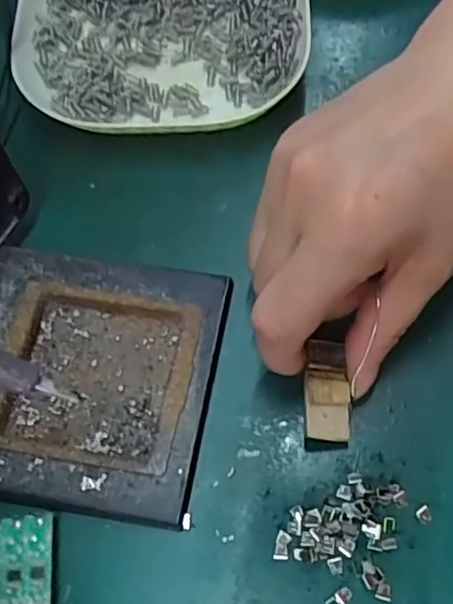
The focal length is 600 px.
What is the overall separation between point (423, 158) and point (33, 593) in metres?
0.194

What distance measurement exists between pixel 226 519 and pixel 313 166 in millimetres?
130

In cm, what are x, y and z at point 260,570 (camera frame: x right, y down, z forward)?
(1.2, 9.7, 21.0)

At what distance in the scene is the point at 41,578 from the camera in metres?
0.207

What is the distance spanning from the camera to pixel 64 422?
0.239 meters

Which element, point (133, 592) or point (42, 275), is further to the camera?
point (42, 275)

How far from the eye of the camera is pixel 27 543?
0.213 meters

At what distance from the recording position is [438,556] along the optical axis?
20.6 cm

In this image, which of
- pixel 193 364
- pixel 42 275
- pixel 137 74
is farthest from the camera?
pixel 137 74

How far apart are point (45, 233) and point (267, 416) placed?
0.449 feet

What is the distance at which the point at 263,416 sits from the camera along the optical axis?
0.235m

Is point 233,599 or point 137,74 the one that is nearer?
point 233,599

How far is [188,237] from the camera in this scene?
0.277 meters

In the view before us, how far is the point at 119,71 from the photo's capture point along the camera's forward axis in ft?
1.029

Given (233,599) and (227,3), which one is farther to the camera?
(227,3)

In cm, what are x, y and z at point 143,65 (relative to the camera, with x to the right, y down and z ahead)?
(-4.1, -11.8, 31.5)

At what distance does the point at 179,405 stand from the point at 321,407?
54mm

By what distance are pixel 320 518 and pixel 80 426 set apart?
0.100 metres

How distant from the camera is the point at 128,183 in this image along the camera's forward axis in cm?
28.9

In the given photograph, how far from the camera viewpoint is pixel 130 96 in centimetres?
30.6

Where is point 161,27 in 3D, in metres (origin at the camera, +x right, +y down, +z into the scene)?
(-0.033, -0.140, 0.324)

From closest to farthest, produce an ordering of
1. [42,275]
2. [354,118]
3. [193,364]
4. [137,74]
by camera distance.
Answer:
[354,118]
[193,364]
[42,275]
[137,74]

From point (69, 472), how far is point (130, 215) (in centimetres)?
12.1
